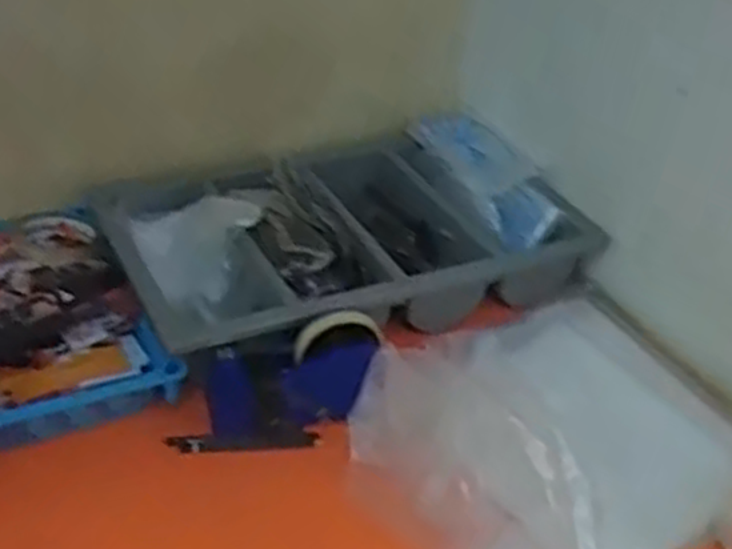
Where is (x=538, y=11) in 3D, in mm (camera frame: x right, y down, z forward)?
(200, -306, 1097)

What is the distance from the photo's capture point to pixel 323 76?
1.21 m

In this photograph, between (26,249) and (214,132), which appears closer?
(26,249)

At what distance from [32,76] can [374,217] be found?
0.41 m

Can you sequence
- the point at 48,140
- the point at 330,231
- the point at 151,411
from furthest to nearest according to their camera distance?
the point at 48,140
the point at 330,231
the point at 151,411

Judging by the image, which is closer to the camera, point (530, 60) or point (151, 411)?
point (151, 411)

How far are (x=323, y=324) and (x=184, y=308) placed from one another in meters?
0.22

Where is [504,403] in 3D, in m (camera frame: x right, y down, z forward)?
(0.107, 0.099, 0.739)

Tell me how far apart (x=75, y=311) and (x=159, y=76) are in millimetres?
307

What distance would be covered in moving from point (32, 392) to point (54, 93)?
35.0cm

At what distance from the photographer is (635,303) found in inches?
41.15

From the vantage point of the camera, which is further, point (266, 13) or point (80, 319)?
point (266, 13)

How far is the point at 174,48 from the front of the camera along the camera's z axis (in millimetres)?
1078

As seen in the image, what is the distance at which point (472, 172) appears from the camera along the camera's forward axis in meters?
1.14

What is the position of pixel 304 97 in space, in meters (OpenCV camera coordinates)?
(-0.078, -0.226, 1.207)

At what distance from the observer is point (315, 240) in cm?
97.7

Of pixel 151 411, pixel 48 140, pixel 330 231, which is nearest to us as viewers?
pixel 151 411

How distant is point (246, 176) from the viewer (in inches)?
45.27

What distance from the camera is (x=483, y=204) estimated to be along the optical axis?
1.07m

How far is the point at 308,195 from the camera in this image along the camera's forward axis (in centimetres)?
106.1

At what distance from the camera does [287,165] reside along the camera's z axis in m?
1.12

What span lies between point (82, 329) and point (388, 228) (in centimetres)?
38.6

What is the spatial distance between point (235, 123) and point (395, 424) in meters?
0.57
